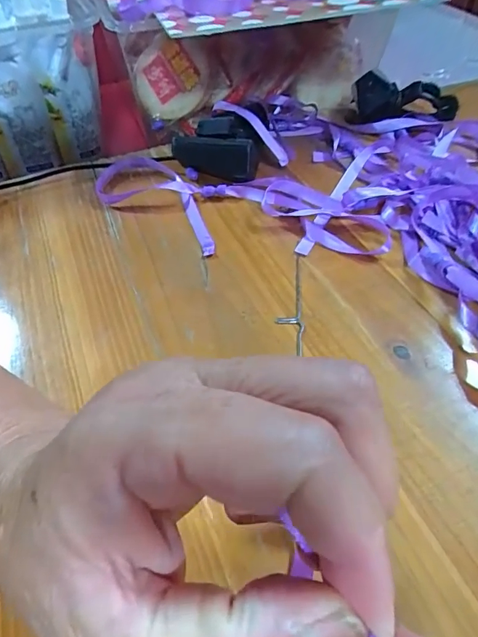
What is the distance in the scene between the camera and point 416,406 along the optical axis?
218 millimetres

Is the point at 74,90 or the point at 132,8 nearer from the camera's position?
the point at 132,8

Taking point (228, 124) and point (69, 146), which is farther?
point (69, 146)

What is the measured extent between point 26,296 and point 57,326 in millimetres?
39

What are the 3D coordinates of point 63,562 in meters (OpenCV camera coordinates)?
(-0.038, 0.053, 0.091)

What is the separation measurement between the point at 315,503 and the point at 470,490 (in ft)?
0.493

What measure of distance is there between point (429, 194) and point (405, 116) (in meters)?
0.140

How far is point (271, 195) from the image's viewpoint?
32.9 cm

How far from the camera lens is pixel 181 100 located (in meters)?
0.428

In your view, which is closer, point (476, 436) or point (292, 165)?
point (476, 436)

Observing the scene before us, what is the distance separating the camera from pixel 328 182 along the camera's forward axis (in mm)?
379

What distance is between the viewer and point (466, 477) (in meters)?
0.195

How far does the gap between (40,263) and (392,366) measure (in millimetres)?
244

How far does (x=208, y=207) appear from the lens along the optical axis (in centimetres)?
34.2

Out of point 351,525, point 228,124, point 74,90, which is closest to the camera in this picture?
point 351,525

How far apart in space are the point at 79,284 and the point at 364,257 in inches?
7.73

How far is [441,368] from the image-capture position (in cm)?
23.3

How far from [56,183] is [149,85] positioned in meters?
0.147

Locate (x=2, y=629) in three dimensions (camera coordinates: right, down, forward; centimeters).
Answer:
(-9.3, 12.2, 16.6)

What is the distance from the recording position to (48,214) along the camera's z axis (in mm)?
338

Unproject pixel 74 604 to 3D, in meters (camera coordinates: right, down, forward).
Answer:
(-0.035, 0.061, 0.090)

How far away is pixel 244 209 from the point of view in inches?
13.22

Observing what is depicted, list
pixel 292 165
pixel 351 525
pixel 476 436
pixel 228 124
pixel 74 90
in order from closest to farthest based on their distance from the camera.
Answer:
pixel 351 525 → pixel 476 436 → pixel 228 124 → pixel 292 165 → pixel 74 90
